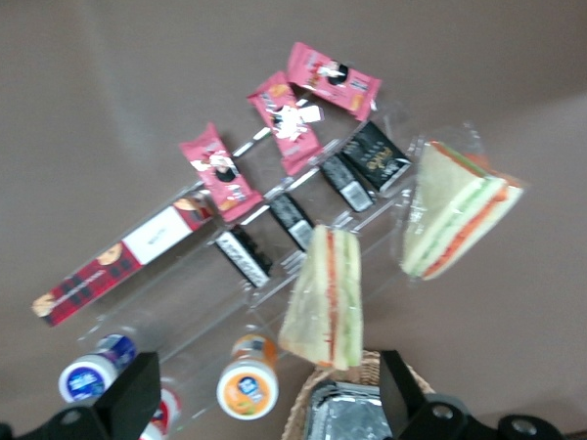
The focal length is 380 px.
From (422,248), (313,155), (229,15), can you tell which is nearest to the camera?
(422,248)

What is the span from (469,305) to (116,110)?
24.06 inches

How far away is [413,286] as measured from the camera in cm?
58.1

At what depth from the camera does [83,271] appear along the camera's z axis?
0.461 meters

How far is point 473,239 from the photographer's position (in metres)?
0.360

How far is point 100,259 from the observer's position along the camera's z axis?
0.460 metres

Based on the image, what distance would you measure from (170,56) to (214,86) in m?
0.076

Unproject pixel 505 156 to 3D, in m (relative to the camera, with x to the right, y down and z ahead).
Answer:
(0.319, -0.095, 0.563)

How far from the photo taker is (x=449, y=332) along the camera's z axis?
1.932 feet

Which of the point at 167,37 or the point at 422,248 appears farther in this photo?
the point at 167,37

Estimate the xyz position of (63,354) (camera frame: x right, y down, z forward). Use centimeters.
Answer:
(-36.2, 21.2, 58.7)

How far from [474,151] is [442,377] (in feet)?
1.184

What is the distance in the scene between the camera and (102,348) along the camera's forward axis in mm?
455

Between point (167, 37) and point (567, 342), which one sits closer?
point (167, 37)

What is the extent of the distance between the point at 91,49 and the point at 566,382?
2.943 ft

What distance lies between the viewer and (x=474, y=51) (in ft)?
1.798

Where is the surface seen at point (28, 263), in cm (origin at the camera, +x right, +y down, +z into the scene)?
(-40.4, 6.7, 57.2)

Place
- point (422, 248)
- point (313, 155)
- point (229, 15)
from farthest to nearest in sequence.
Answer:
point (229, 15) > point (313, 155) > point (422, 248)

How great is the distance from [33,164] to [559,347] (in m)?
0.862

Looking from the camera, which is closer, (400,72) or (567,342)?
(400,72)

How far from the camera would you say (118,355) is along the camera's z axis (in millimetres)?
455

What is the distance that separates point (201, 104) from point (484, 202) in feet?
1.336

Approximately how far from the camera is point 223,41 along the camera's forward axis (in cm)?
54.4
